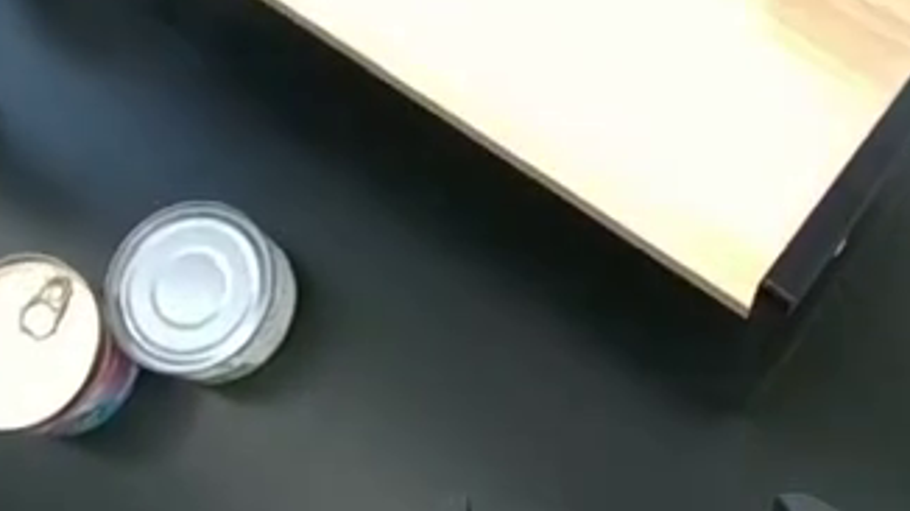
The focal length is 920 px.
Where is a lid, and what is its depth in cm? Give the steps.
Pixel: (18, 336)
Edge pixels: (18, 255), (18, 428)
Apparent size = 428 - 255 = 173 px
Physical size ≈ 8.6 cm
Depth = focal length * physical size / apparent size = 920 * 8.6 / 173 = 45.7 cm
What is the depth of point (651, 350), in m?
0.441
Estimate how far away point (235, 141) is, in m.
0.494
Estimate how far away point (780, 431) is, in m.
0.425
